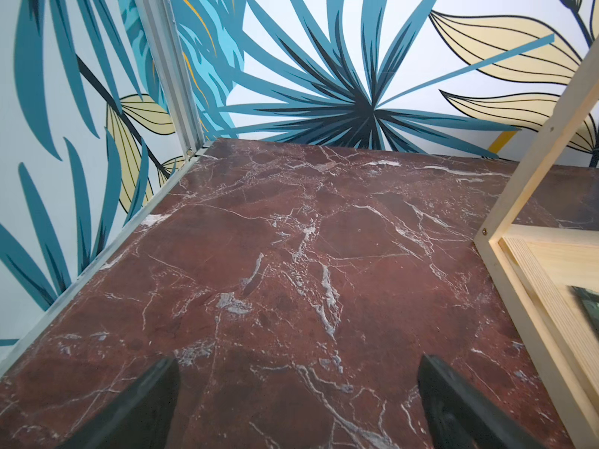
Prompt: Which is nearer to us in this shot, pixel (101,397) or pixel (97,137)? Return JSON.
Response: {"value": "pixel (101,397)"}

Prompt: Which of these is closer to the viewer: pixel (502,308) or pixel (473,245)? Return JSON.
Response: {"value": "pixel (502,308)"}

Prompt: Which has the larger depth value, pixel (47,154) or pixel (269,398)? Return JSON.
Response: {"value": "pixel (47,154)"}

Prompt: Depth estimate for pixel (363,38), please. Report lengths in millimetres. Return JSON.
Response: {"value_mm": 345}

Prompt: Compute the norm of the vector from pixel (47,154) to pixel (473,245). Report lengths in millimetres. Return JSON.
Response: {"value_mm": 444}

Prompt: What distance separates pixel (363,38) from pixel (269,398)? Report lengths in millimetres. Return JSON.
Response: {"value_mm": 406}

